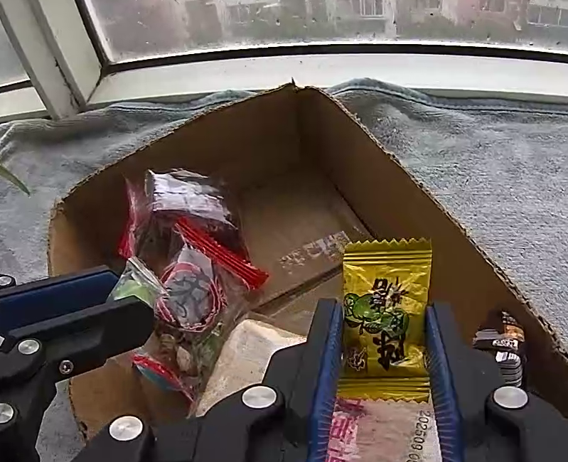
From the lens, pixel <301, 60> is about 13in away.
The distance from the camera to pixel <343, 169> is 10in.
The camera sees pixel <308, 257> at a depth of 9in.
Going straight from pixel <308, 312> to pixel <343, 169> covers 3in.
Between pixel <273, 249> and pixel <210, 23>, the one lying at greater depth is pixel <210, 23>.
Measured point to point, pixel <210, 23> and pixel <273, 249> are 8in apart.
